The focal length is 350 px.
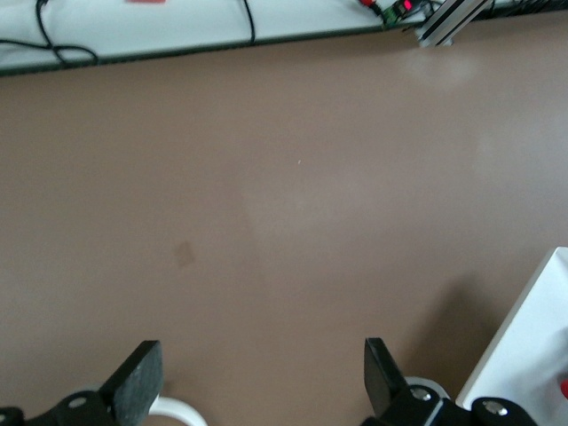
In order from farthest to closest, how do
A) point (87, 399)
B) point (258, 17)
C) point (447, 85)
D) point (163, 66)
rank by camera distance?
point (447, 85)
point (258, 17)
point (163, 66)
point (87, 399)

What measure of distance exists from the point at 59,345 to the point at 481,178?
69.0cm

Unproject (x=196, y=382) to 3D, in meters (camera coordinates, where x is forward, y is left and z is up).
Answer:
(0.447, 0.118, -0.217)

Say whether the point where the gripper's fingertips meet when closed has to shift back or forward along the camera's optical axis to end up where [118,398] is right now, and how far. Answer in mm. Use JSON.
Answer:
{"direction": "back", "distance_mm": 50}

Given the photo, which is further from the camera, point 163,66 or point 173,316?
point 163,66

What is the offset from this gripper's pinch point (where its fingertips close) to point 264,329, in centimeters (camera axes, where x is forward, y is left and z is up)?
(31.4, 2.1, -9.5)

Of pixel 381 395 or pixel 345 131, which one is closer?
pixel 381 395

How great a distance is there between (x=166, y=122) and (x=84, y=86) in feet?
0.373

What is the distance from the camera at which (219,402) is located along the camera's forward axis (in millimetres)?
451

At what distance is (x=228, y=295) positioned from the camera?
1.550 ft

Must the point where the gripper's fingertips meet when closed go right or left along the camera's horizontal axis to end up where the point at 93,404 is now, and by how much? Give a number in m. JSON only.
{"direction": "left", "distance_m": 0.048}

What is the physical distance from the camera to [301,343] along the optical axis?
49.0 centimetres

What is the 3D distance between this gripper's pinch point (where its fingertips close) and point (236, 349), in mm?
329

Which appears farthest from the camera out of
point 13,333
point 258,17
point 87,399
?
point 258,17

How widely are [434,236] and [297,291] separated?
0.251 m

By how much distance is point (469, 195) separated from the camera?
59.8 centimetres

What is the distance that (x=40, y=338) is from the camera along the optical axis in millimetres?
409

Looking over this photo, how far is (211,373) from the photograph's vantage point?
45.4cm

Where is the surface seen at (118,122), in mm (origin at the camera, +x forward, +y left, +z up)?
(463, 228, 129)

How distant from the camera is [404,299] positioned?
540 millimetres

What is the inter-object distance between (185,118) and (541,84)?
68.9cm

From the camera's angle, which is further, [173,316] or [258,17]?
[258,17]

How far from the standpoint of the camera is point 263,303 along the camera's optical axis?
0.483 metres

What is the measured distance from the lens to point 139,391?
0.127 meters

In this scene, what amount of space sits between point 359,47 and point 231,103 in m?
0.248

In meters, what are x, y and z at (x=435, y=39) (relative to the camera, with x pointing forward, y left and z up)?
(0.612, -0.267, 0.319)

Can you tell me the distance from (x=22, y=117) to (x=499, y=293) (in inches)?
30.02
